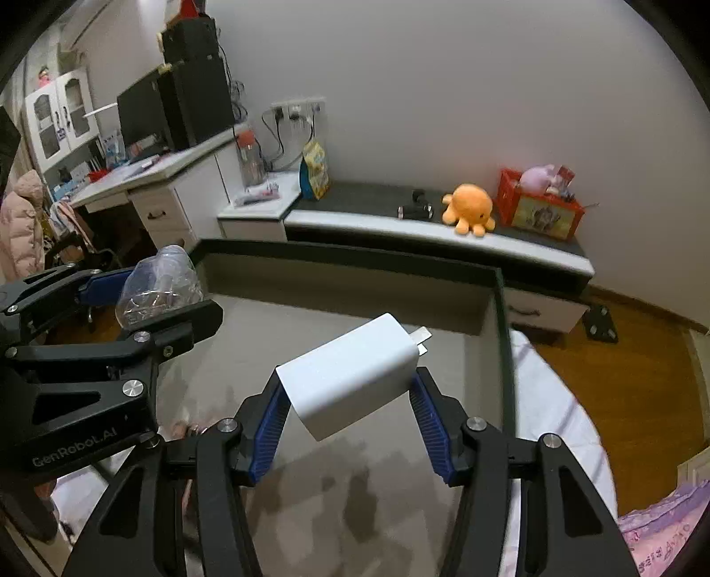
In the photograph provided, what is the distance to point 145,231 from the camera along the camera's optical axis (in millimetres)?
1852

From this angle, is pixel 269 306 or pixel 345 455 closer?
pixel 345 455

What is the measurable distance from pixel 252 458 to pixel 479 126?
116.1 centimetres

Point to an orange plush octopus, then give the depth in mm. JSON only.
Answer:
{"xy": [471, 209], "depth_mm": 794}

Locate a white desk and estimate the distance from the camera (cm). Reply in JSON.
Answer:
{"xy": [151, 178], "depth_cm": 68.6}

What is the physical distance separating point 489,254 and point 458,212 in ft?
0.572

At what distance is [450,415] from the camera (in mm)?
76

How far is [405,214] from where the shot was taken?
0.884 m

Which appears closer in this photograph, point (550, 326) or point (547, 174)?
point (547, 174)

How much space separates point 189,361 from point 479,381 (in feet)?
0.801

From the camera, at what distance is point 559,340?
3.186 ft

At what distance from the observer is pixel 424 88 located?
2.467ft

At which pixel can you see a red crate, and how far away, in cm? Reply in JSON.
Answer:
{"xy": [539, 209], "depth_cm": 77.2}

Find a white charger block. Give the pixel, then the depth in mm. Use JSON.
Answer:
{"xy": [351, 377], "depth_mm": 86}

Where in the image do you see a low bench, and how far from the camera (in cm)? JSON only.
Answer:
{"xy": [444, 231], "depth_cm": 84.1}

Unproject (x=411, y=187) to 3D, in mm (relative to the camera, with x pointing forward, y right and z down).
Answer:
(1073, 265, -496)

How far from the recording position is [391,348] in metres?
0.093

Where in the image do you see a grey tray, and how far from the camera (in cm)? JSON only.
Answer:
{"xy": [500, 311], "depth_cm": 17.4}

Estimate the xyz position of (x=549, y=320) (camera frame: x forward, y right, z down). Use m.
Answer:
(0.893, 0.810, 0.066)

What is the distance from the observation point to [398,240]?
2.860ft

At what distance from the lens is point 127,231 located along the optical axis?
1596 millimetres

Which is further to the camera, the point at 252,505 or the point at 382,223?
the point at 382,223

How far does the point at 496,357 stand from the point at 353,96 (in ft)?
3.583
